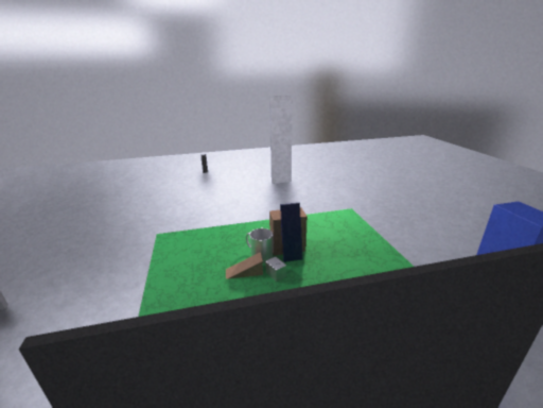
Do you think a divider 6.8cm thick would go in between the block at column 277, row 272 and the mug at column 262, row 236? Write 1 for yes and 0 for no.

0

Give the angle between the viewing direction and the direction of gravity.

64 degrees

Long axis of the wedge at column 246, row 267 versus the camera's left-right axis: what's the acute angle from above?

9 degrees

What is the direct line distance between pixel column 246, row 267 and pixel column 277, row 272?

11.6cm

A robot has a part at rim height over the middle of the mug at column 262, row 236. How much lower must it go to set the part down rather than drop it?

10.2cm

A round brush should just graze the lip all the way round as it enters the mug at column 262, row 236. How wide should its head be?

8.6cm

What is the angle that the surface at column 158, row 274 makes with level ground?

0 degrees

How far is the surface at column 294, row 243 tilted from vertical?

15 degrees

